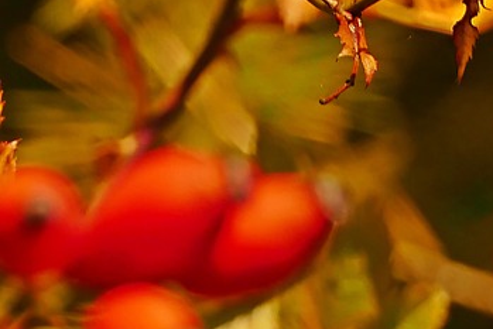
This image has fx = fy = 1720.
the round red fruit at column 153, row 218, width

1.4 cm

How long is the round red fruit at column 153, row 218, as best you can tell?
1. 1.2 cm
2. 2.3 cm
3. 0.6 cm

2

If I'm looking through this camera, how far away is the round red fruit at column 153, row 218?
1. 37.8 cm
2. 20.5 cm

2

